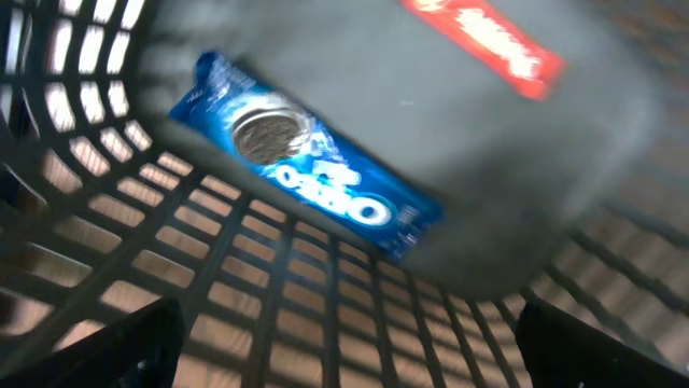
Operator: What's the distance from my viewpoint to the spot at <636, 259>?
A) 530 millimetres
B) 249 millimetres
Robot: B) 249 millimetres
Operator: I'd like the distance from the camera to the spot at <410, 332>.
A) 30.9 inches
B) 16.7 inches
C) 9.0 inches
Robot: C) 9.0 inches
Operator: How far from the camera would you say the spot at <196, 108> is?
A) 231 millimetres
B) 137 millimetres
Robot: A) 231 millimetres
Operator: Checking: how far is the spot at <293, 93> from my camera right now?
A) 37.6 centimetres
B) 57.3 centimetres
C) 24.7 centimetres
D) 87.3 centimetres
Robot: C) 24.7 centimetres
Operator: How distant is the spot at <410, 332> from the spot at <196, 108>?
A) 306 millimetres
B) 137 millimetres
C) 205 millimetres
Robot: C) 205 millimetres
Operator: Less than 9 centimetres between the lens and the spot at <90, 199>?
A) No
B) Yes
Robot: A) No
